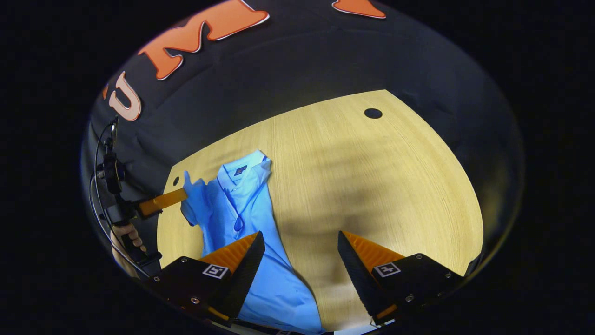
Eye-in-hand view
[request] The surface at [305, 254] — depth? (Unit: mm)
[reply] 224 mm.
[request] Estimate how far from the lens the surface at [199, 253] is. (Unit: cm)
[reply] 27.6 cm.
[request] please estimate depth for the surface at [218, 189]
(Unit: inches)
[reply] 15.2 in.
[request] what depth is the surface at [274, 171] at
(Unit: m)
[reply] 0.363 m.
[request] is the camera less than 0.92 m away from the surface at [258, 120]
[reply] Yes.
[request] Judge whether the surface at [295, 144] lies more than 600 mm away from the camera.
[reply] No.
